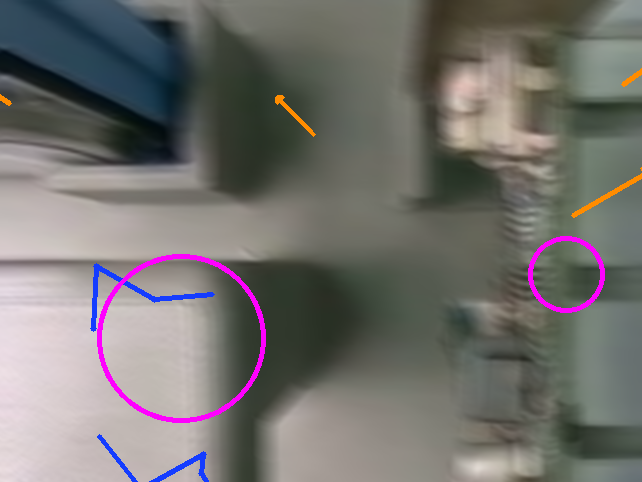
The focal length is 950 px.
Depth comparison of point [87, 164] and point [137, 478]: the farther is point [87, 164].
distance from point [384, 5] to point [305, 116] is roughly 3.2 centimeters
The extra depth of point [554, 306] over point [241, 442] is 2.1 centimeters.
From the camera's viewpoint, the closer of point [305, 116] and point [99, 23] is point [99, 23].
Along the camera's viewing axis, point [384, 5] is 22.9 centimeters out.
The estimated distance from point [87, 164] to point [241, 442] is 11.5 centimeters.
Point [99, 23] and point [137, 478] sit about 8.4 centimeters from each other.
